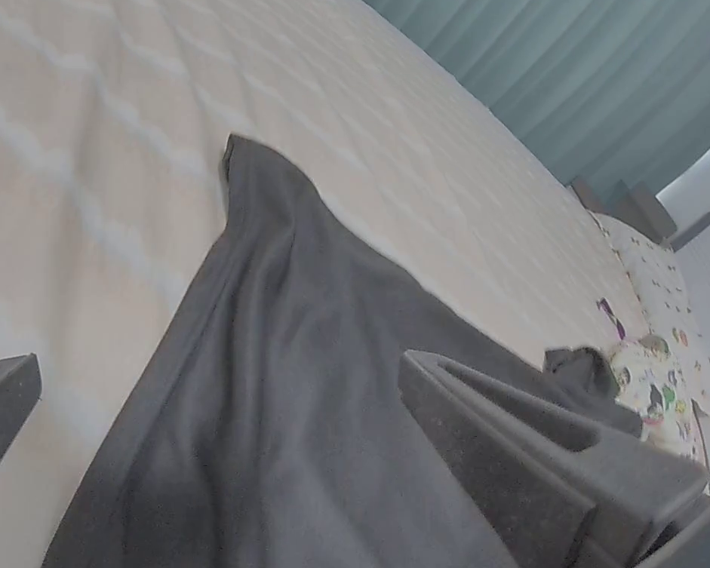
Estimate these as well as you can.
* **the spot at <521, 133> depth estimate:** 1.626 m
* **less depth (the spot at <163, 95> vs the spot at <204, 497>):** The spot at <204, 497>
* **the spot at <38, 431> depth estimate:** 0.112 m
